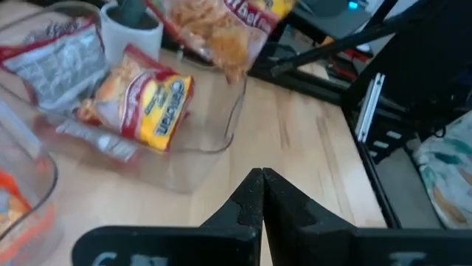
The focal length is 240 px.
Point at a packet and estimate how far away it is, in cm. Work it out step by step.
Location: (138, 104)
Endpoints: (105, 82), (181, 118)
Size in pixels = sqrt((181 - 105)^2 + (118 - 82)^2) = 84 px
Actual size: about 10.2 cm
Distance = focal length * actual size / size in pixels = 240 * 10.2 / 84 = 29.1 cm
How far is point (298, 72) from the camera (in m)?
0.606
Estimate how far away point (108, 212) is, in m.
0.264
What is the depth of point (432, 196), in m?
2.112
